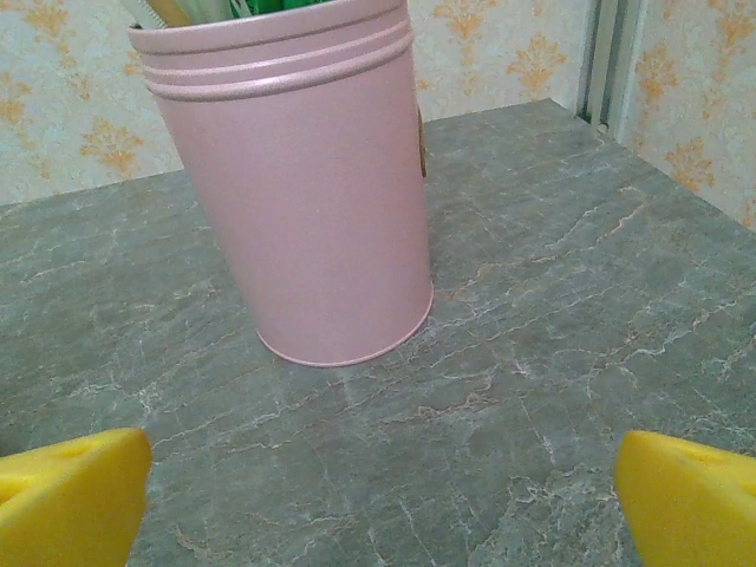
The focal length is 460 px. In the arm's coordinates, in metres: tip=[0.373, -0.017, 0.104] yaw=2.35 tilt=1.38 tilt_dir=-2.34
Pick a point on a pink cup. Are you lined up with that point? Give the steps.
Pink cup: at (289, 111)
Spot straight below the gripper: below the picture
Offset right in the picture ≈ -0.025 m
Offset up in the picture ≈ 0.105 m
Picture right, in the arm's axes = (cos(yaw), sin(yaw)) = (cos(2.35), sin(2.35)) = (-0.703, 0.711)
Picture up, in the arm's axes = (-sin(yaw), cos(yaw)) = (-0.711, -0.703)
Move = offset right × picture right + offset up × picture up = -0.025 × (-0.703, 0.711) + 0.105 × (-0.711, -0.703) = (-0.057, -0.092) m
Goal = tip + move = (0.373, -0.017) + (-0.057, -0.092) = (0.316, -0.109) m
Length of the move = √((-0.057)² + (-0.092)²) = 0.108 m
Lined up (within 0.02 m)? 0.108 ≥ 0.02, so no
